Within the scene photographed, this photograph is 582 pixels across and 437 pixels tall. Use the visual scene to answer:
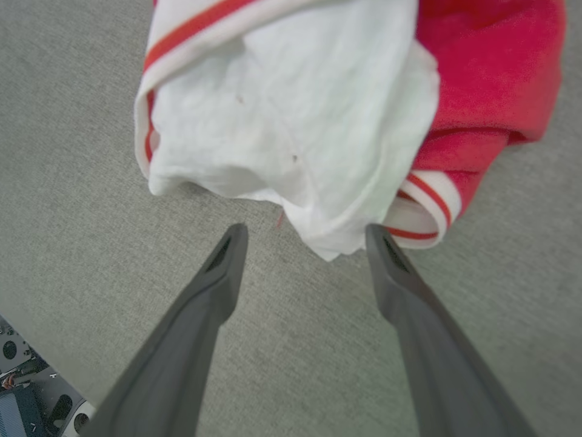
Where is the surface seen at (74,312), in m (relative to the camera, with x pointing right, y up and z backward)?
(-0.126, -0.055, -0.172)

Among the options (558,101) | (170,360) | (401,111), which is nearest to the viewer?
(170,360)

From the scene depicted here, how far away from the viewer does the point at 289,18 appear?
7.3 cm

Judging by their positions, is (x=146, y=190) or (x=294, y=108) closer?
(x=294, y=108)

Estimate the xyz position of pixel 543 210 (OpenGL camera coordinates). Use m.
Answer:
(0.111, 0.004, -0.122)

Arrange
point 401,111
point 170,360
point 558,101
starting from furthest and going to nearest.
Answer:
point 558,101, point 401,111, point 170,360

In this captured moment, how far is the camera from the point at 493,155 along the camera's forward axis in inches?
4.11

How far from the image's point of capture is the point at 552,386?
0.383ft

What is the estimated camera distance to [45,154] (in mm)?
177

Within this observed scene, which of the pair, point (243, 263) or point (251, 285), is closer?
point (243, 263)

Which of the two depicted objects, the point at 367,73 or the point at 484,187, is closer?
the point at 367,73

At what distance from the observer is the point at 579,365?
115 millimetres

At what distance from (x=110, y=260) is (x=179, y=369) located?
0.128 metres

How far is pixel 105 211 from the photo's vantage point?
16.6cm

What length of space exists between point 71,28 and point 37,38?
0.027 metres

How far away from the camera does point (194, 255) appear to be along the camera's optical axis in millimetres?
153

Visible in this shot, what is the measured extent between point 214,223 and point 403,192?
0.091 m

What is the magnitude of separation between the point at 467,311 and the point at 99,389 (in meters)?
0.200

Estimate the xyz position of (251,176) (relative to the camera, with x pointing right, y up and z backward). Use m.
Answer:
(-0.015, 0.016, -0.114)

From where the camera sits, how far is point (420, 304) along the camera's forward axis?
0.073 meters

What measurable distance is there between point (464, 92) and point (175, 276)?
15.0 cm

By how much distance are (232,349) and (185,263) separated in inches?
1.96

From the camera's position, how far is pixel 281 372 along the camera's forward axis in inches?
5.61
